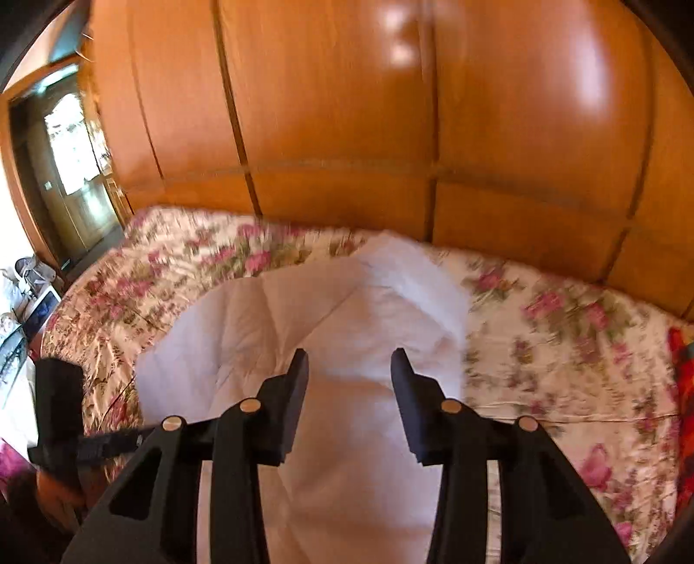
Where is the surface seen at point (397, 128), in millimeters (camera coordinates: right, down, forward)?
(83, -256, 360)

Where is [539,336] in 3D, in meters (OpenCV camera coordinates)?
(0.269, 0.064, 0.291)

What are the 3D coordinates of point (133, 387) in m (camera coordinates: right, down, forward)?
(-0.329, 0.152, 0.298)

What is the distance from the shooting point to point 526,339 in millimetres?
292

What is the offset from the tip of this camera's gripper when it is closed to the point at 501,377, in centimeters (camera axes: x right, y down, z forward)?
(18.4, 6.7, 13.5)

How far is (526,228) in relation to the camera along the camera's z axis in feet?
1.223

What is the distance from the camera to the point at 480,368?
0.277 metres

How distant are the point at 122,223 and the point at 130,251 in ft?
1.793

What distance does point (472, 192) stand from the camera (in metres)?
0.381

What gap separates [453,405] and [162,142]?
845 mm

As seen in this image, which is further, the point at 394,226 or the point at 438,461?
the point at 394,226

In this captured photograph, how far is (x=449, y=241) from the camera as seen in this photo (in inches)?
17.92

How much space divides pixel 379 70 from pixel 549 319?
450mm

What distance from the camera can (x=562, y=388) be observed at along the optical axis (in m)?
0.230

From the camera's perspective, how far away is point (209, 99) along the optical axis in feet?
1.348

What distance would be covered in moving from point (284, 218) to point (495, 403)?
0.532m

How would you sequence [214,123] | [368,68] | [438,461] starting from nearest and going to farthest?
[438,461] → [368,68] → [214,123]

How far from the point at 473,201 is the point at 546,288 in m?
0.189

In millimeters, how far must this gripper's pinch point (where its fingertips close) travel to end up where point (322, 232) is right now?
400

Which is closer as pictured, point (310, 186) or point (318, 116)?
point (318, 116)

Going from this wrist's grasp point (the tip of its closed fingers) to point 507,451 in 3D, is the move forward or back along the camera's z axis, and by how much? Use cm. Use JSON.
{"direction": "back", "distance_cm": 7.2}

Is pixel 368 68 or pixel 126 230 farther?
pixel 126 230

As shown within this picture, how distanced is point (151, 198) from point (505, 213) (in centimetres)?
103.0

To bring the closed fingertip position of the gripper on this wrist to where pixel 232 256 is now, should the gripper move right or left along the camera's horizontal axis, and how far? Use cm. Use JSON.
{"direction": "left", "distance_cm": 22.4}

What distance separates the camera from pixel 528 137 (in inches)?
10.93

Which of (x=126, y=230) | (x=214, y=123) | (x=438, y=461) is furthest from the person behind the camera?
(x=126, y=230)

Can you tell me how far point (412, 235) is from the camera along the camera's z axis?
0.481 meters
